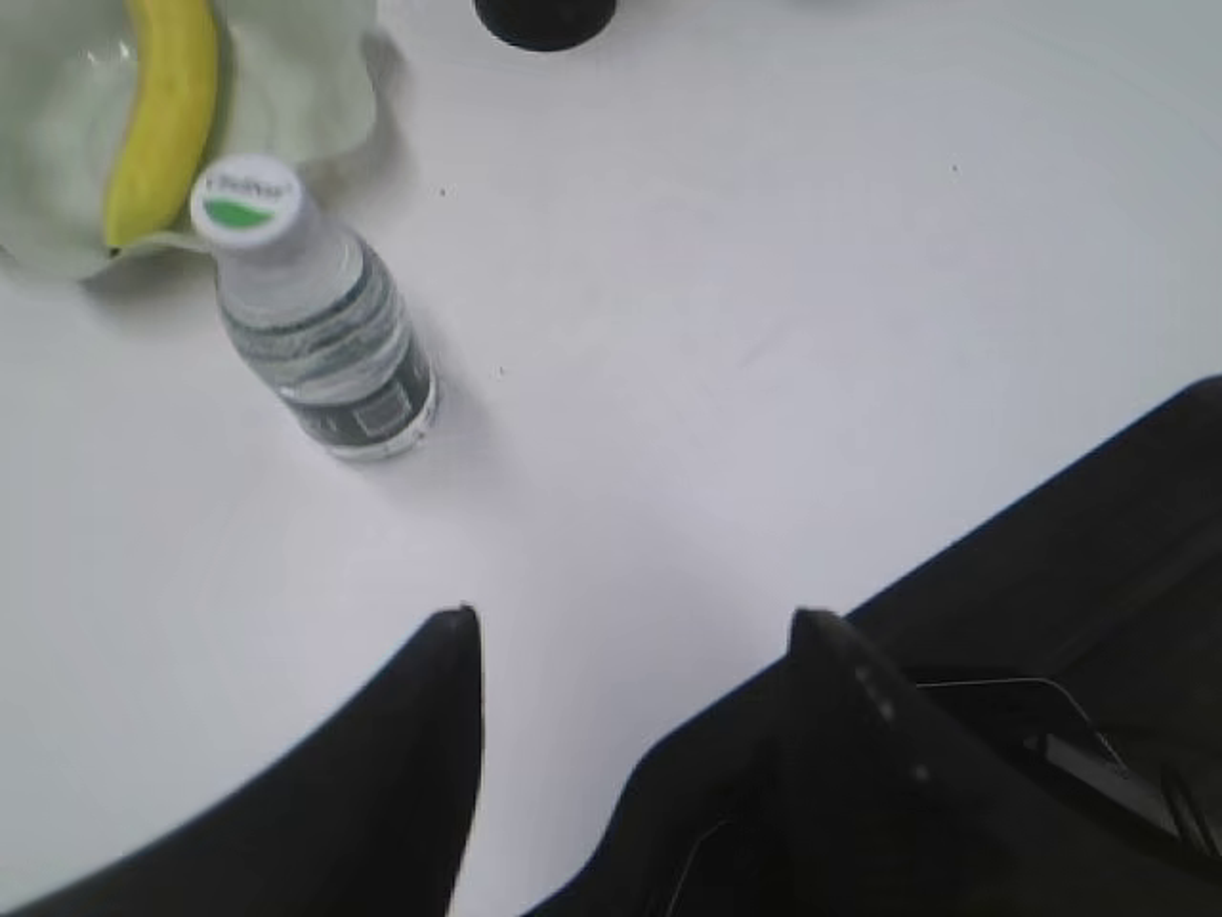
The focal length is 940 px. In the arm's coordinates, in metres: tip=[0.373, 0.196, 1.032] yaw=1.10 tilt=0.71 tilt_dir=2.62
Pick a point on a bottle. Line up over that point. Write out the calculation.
Bottle: pixel (316, 316)
Spot straight below the gripper: (591, 739)
Error right in the image ~ -0.092 m
Error up in the image ~ 0.124 m
Image right, in the arm's axes = (cos(yaw), sin(yaw)) = (cos(1.10), sin(1.10)) = (0.454, 0.891)
Image up, in the arm's axes = (-sin(yaw), cos(yaw)) = (-0.891, 0.454)
Move = error right * image right + error up * image up = -0.092 * (0.454, 0.891) + 0.124 * (-0.891, 0.454) = (-0.152, -0.026) m
Goal = tip + move = (0.373, 0.196) + (-0.152, -0.026) = (0.221, 0.170) m
Distance to move = sqrt((-0.152)**2 + (-0.026)**2) = 0.154 m
Lined up before the move (within 0.02 m)? 0.154 >= 0.02, so no
